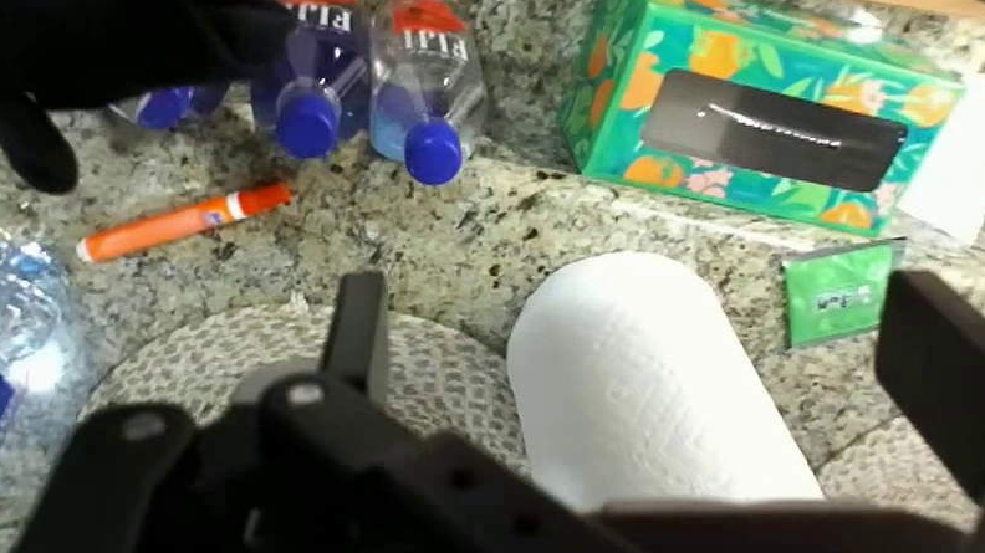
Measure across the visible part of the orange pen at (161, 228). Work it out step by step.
Actual size ≈ 13.0 cm
Opposite edges: (79, 253), (288, 190)
Size in the image = √((288 − 79)² + (253 − 190)²) = 218 px
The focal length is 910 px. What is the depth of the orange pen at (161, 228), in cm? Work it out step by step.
Distance from the camera = focal length × actual size ÷ size in the image = 910 × 13.0 ÷ 218 = 54.3 cm
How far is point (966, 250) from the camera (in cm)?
69.0
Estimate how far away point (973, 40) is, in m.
0.668
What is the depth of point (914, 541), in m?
0.092
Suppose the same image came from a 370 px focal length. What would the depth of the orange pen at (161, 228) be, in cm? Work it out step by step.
Distance from the camera = focal length × actual size ÷ size in the image = 370 × 13.0 ÷ 218 = 22.1 cm
